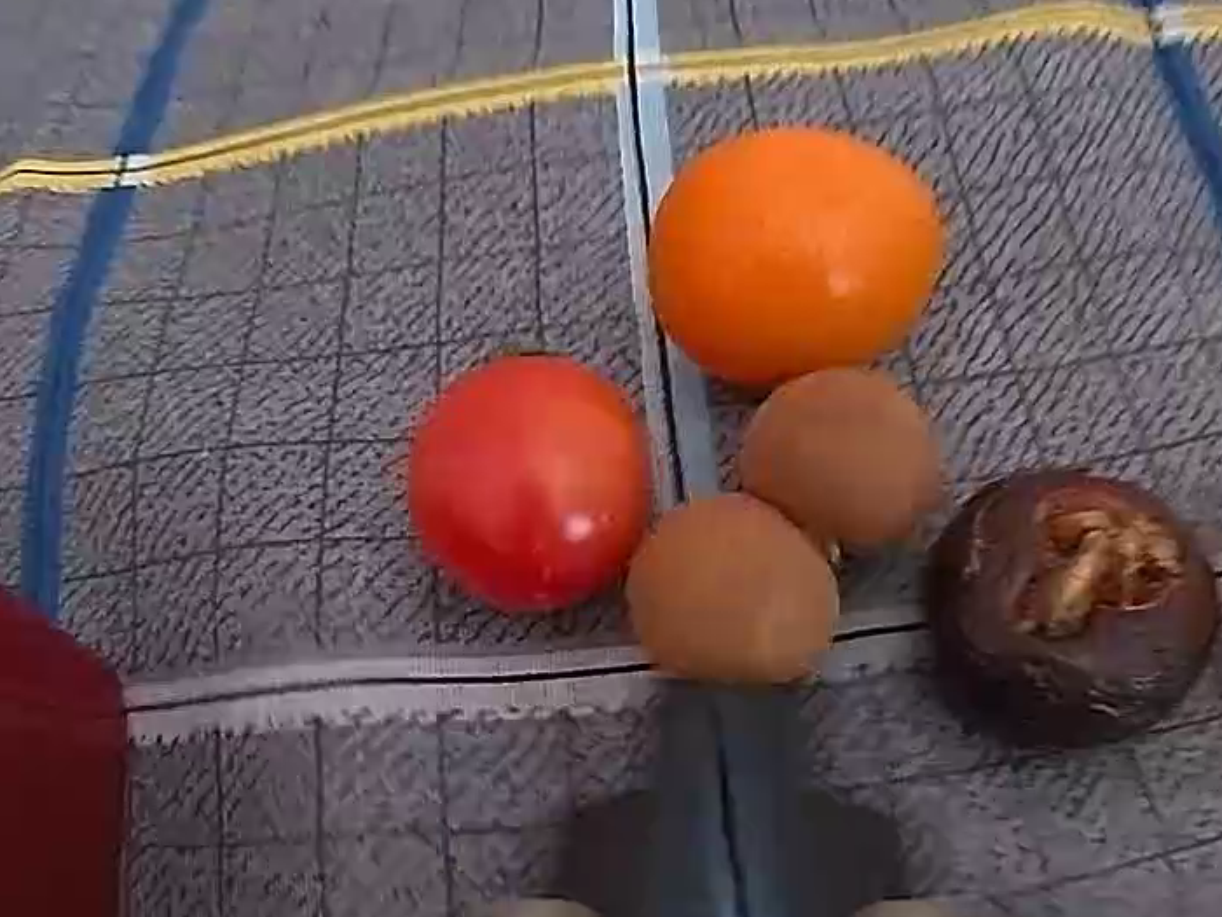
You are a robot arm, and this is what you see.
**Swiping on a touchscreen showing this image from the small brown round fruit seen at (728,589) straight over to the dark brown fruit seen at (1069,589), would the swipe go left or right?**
Right

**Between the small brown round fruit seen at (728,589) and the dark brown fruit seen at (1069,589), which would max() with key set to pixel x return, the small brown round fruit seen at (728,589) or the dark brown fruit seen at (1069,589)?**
The dark brown fruit

